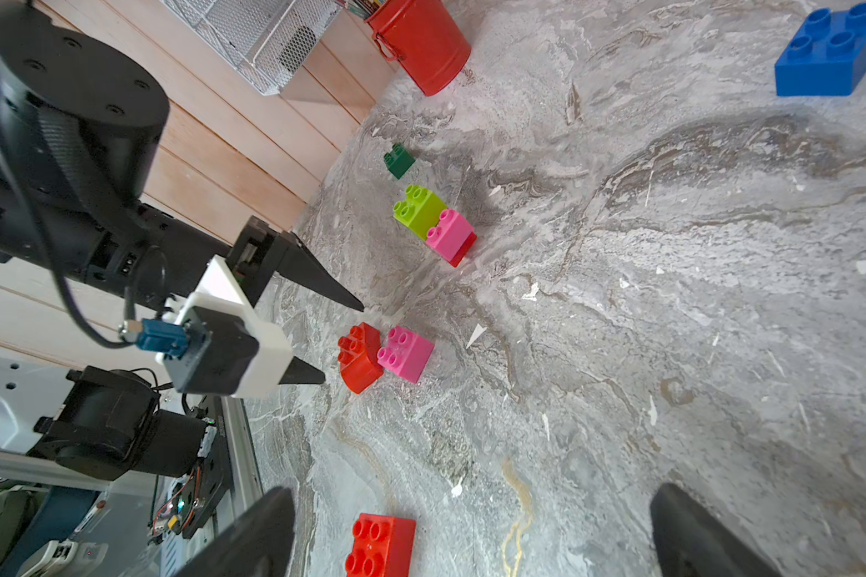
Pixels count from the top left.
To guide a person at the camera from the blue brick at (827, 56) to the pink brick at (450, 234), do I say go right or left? left
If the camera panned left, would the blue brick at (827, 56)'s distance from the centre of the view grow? yes
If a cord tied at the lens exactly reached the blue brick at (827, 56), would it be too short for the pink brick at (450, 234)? yes
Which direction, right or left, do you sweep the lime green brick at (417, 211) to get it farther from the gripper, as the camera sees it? left
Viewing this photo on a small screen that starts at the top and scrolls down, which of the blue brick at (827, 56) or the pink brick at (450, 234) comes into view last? the pink brick
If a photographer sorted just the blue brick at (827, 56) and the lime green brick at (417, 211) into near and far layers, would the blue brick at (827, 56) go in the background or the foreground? the foreground
